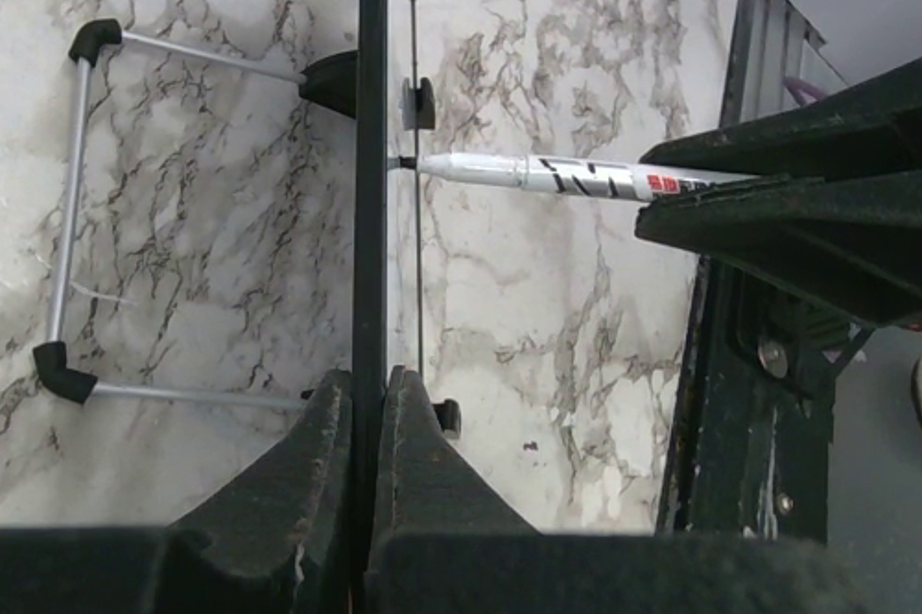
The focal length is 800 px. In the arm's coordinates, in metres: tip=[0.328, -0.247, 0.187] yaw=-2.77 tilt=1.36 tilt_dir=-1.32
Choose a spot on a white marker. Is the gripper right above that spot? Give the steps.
White marker: at (559, 176)
Going straight down, the gripper lands at: (134, 524)
Gap right in the image ≈ 0.056 m
Gap up in the image ≈ 0.070 m
Image right, in the arm's axes = (cos(yaw), sin(yaw)) = (cos(-2.77), sin(-2.77)) = (-0.932, -0.363)
Image up, in the arm's axes = (-sin(yaw), cos(yaw)) = (0.363, -0.932)
Move = gap right · image right + gap up · image up = 0.056 · (-0.932, -0.363) + 0.070 · (0.363, -0.932) = (-0.027, -0.086) m
Target = tip + move = (0.328, -0.247) + (-0.027, -0.086) = (0.301, -0.333) m
Distance to move = √((-0.027)² + (-0.086)²) = 0.090 m
Lined up (within 0.02 m)? 0.090 ≥ 0.02, so no
